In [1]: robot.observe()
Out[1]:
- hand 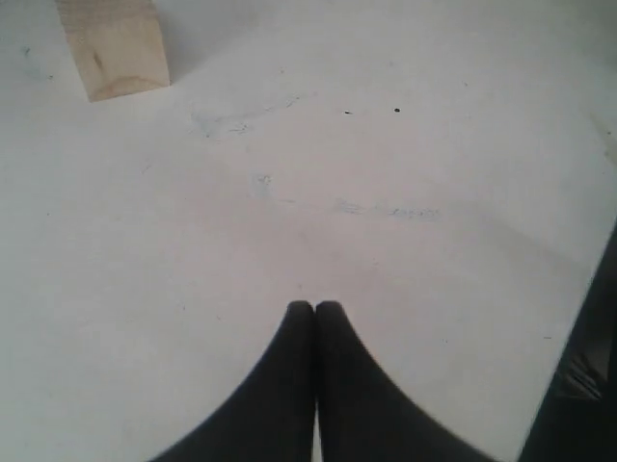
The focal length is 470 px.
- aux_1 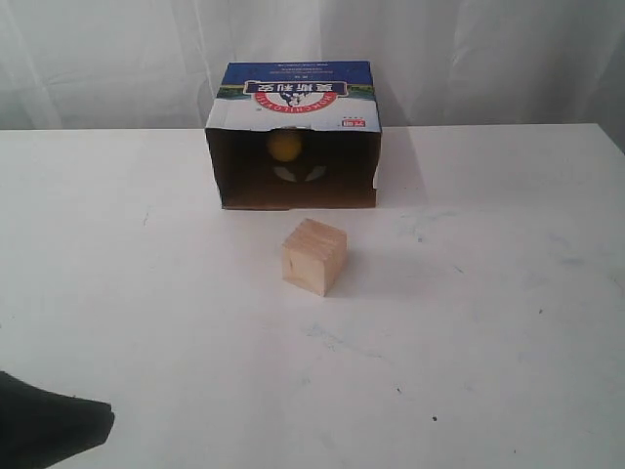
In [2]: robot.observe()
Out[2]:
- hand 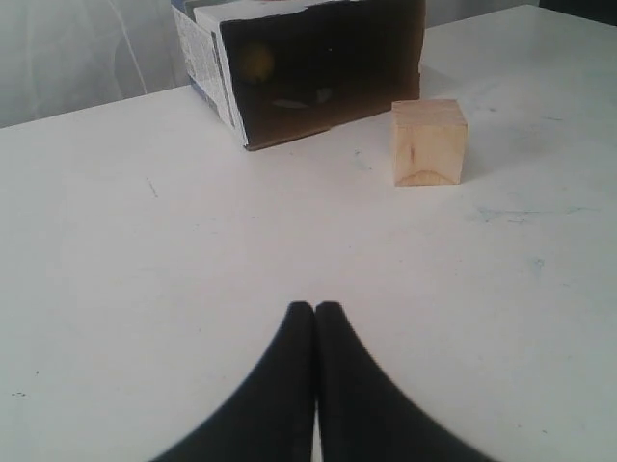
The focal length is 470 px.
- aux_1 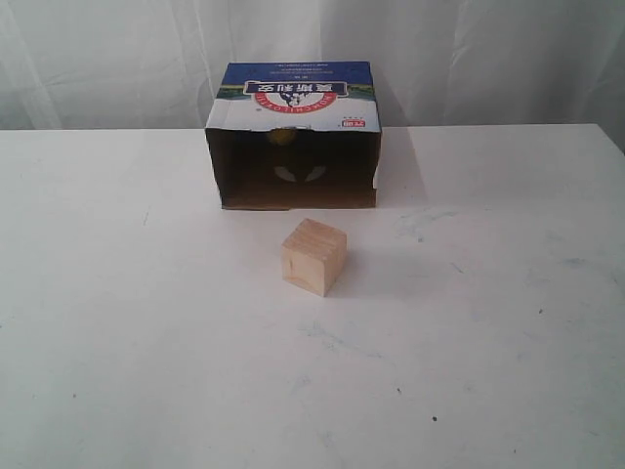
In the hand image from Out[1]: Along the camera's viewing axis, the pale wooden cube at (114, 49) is 13 inches out.
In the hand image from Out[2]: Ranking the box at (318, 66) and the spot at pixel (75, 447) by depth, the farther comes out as the box at (318, 66).
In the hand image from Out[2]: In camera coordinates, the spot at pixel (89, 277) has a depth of 15 inches.
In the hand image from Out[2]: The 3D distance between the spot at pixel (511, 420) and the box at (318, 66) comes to 15 inches.
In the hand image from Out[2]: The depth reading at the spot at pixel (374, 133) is 22 inches.
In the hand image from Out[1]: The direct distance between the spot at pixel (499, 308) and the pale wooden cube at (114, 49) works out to 12 inches.
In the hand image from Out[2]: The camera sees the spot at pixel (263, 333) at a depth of 12 inches.
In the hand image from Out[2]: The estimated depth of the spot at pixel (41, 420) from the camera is 11 inches.
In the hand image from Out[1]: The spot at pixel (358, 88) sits 16 inches from the camera.
